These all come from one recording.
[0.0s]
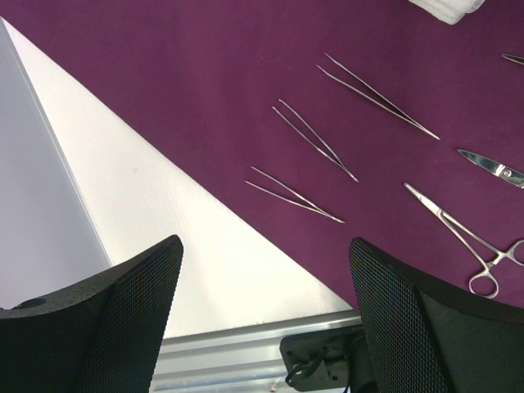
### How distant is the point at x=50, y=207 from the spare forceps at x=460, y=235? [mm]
422

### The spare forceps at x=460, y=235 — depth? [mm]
291

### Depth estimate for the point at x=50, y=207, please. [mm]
349

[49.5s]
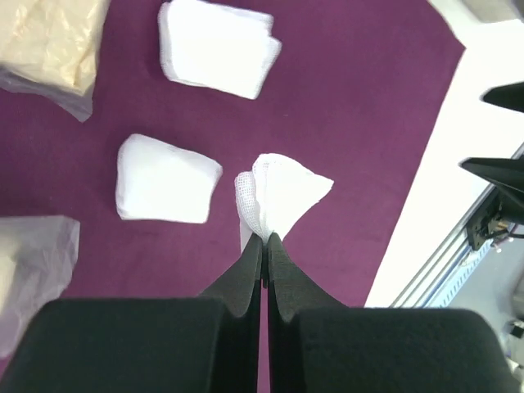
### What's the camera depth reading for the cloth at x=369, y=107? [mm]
325

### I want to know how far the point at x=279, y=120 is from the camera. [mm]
268

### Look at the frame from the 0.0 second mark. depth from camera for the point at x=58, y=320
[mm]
61

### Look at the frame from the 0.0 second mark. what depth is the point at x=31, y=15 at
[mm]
292

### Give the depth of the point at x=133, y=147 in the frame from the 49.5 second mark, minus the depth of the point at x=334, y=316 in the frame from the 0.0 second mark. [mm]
-137

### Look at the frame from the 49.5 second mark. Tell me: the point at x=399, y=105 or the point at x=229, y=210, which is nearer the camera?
point at x=229, y=210

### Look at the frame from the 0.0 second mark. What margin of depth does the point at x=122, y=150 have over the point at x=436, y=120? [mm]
54

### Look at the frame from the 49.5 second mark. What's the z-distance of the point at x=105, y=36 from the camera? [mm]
185

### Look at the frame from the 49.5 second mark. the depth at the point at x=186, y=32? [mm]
193

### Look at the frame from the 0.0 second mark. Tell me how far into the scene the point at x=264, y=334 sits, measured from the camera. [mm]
358

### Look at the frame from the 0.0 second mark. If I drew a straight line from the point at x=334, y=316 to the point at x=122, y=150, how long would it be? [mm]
278

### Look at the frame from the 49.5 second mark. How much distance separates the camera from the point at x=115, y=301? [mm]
34

